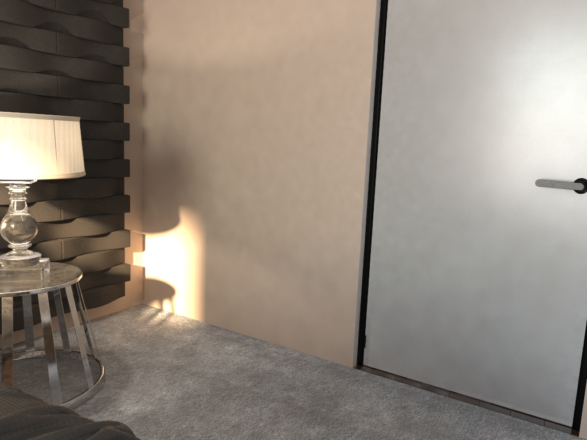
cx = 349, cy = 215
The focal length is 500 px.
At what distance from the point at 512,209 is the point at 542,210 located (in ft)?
0.37

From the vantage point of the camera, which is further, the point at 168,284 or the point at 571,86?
the point at 168,284

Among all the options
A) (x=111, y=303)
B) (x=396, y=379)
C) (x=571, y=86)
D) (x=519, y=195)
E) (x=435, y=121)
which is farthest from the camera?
(x=111, y=303)

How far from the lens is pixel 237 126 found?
103 inches

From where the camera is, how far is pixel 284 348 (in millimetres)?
2598

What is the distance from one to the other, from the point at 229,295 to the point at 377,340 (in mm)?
883

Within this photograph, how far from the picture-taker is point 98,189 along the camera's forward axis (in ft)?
8.68

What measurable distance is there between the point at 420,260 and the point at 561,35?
106 cm

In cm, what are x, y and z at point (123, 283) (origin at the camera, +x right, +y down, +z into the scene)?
(-130, 40, 291)

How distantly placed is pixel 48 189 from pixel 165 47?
983 mm

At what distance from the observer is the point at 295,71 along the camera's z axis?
240cm

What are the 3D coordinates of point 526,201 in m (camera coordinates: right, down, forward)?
(0.71, -0.05, 2.01)

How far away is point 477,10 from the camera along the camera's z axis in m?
2.02

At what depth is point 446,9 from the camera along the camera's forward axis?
6.83ft

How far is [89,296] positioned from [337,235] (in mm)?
1403

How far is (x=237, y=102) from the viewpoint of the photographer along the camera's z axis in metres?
2.59

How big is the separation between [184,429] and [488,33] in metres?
1.91

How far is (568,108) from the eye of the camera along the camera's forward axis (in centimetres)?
190

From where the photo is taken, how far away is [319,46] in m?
2.33

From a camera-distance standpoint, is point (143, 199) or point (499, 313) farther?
point (143, 199)

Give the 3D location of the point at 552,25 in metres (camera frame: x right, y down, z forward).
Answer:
(0.77, -0.71, 1.90)

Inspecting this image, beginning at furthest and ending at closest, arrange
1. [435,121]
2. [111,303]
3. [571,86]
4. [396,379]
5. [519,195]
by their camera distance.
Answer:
[111,303], [396,379], [435,121], [519,195], [571,86]

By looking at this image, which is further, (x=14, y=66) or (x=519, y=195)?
(x=14, y=66)
